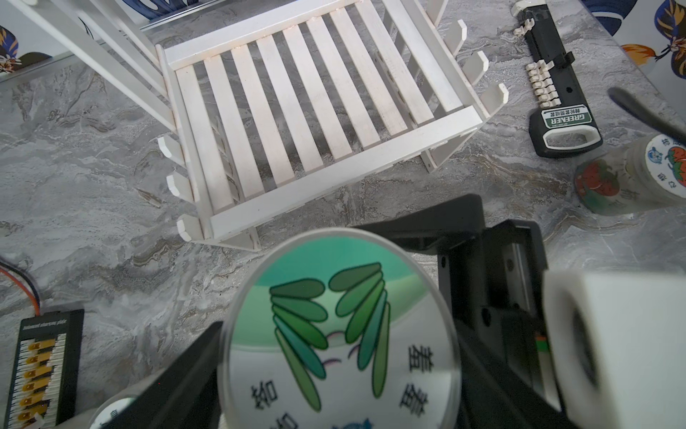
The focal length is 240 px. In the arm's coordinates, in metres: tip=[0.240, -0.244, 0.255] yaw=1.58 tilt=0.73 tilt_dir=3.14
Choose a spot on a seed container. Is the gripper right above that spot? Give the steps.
Seed container: pixel (342, 334)
Where the gripper would land: (338, 337)
Error right in the image ~ 0.001 m
Error up in the image ~ 0.005 m
Image right, in the arm's axes = (cos(yaw), sin(yaw)) = (cos(1.58), sin(1.58)) = (-0.009, 1.000)
Image up, in the arm's axes = (-sin(yaw), cos(yaw)) = (-1.000, -0.009)
Move = error right * image right + error up * image up = 0.001 * (-0.009, 1.000) + 0.005 * (-1.000, -0.009) = (-0.005, 0.001) m
New position = tip + move = (0.240, -0.244) + (-0.005, 0.001) = (0.235, -0.243) m
Distance to move = sqrt((-0.005)**2 + 0.001**2) = 0.005 m
Lined up (within 0.02 m)? 0.005 < 0.02, so yes
